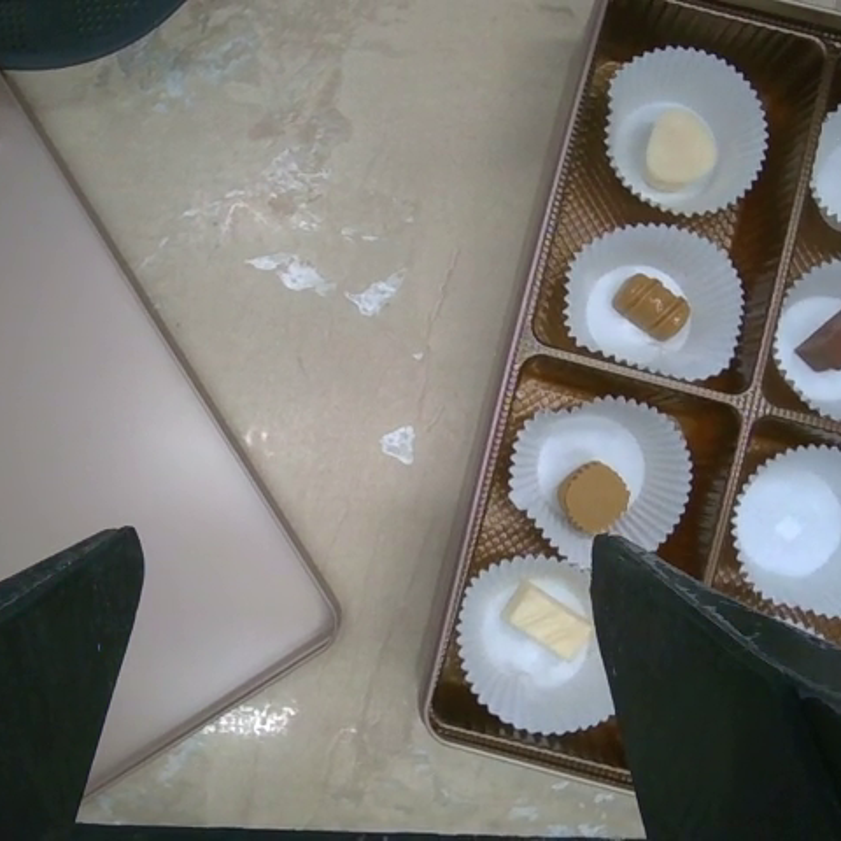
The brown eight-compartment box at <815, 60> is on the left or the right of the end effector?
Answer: right
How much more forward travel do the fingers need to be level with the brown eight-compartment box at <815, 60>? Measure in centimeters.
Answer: about 24.0 cm
